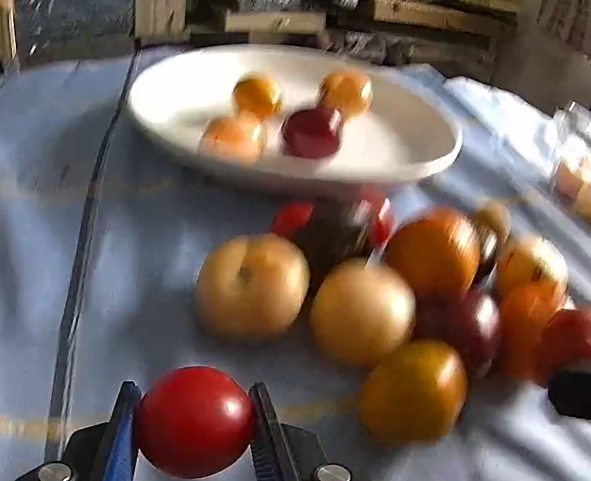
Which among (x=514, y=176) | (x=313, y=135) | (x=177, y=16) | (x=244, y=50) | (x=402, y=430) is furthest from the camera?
(x=177, y=16)

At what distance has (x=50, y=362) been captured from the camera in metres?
0.147

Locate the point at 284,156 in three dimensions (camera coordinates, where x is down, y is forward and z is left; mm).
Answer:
(-57, 286, 6)

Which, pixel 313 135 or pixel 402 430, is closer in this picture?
pixel 402 430

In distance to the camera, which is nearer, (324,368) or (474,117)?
(324,368)

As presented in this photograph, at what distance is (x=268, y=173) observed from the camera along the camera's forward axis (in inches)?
8.96

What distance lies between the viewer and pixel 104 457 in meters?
0.071

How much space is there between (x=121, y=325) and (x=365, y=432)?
11.1 cm

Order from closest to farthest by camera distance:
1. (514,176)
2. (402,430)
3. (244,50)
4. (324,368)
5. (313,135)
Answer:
(402,430), (324,368), (313,135), (514,176), (244,50)

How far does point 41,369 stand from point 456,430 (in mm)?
175

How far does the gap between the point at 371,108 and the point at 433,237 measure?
236 millimetres

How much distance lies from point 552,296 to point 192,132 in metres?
0.260

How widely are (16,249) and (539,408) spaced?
11.12 inches

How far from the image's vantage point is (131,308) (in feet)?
0.580

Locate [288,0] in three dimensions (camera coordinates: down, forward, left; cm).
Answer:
(-81.7, 129.0, -2.1)

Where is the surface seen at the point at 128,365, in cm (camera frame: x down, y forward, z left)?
(5.0, 15.4, 6.5)

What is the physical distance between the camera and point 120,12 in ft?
3.747

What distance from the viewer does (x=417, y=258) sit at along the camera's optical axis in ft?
0.595

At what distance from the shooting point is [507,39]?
1.515 meters

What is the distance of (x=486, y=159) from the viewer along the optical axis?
347mm

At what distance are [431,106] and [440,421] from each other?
29.0cm

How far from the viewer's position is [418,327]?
0.167 meters

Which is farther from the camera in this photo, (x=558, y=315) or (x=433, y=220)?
(x=433, y=220)
